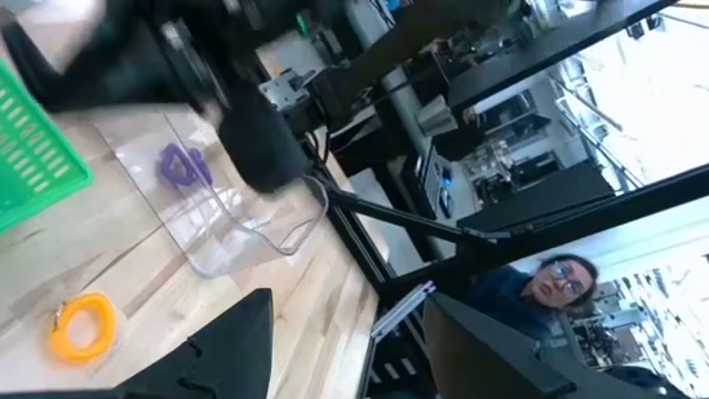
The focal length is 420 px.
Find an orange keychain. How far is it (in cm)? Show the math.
Location: (93, 302)
Edges: (82, 296), (82, 363)
Size in the image = 363 − 296 = 67 px
Real size ≈ 5.3 cm
Distance from the camera = focal length × real size / size in the image = 420 × 5.3 / 67 = 33.2 cm
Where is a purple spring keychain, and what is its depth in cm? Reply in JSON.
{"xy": [181, 178], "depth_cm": 48.0}
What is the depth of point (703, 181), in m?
0.502
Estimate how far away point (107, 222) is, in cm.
38.8
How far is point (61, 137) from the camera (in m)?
0.308
